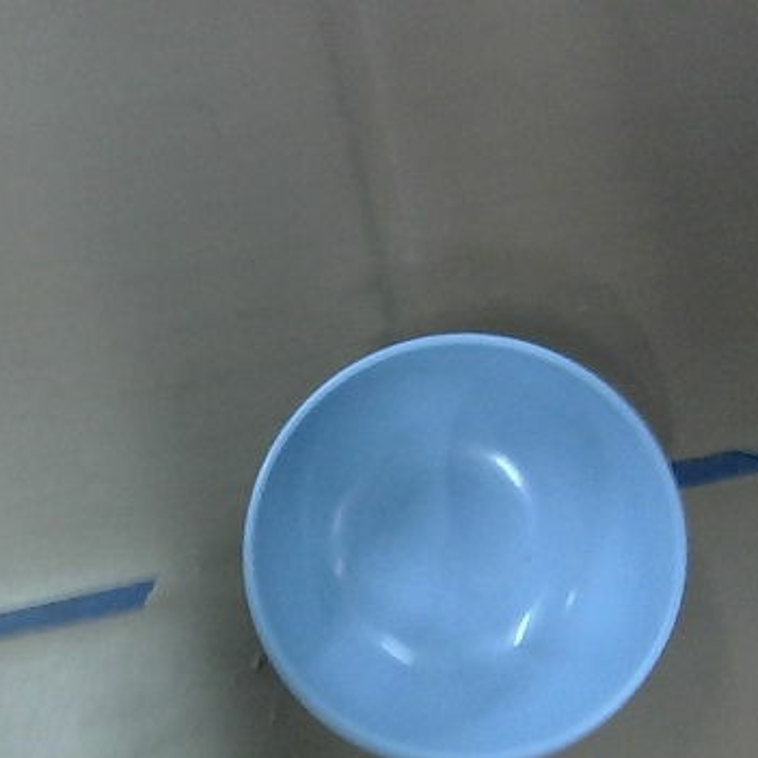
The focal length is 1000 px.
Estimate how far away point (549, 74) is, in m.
0.346
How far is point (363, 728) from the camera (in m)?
0.306
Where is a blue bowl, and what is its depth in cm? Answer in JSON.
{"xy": [465, 551], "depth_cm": 35.1}
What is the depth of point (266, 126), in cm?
34.9
